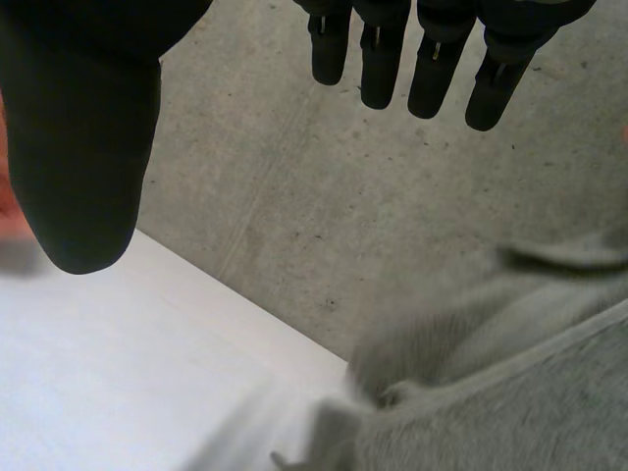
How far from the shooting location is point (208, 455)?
0.34 m

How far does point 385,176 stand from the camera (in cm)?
65.1

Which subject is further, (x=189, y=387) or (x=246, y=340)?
(x=246, y=340)

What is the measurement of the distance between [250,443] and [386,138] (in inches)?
19.29

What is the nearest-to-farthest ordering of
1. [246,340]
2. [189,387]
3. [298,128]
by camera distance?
[189,387] < [246,340] < [298,128]

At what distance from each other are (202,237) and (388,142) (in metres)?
0.38

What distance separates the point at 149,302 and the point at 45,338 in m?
0.16

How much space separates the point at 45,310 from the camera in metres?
0.41

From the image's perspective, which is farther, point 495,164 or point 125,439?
point 495,164

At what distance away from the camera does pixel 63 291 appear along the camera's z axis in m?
0.45

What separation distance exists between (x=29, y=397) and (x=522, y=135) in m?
0.69

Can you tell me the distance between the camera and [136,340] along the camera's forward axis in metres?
0.44

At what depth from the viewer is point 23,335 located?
1.185ft

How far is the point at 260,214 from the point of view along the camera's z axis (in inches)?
27.91

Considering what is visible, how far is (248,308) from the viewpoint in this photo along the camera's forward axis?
0.68 meters

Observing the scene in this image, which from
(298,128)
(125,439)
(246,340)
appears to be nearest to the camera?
(125,439)

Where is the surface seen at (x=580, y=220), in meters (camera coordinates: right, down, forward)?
(0.410, -0.018, 0.583)

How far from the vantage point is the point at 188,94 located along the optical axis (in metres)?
0.73

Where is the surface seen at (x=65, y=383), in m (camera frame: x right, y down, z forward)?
(-0.214, 0.132, 0.334)

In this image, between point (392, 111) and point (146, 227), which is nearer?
point (392, 111)

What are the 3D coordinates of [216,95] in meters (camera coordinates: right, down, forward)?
(-0.176, -0.255, 0.719)

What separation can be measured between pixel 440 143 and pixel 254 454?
0.52 metres

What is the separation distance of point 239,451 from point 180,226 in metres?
0.48
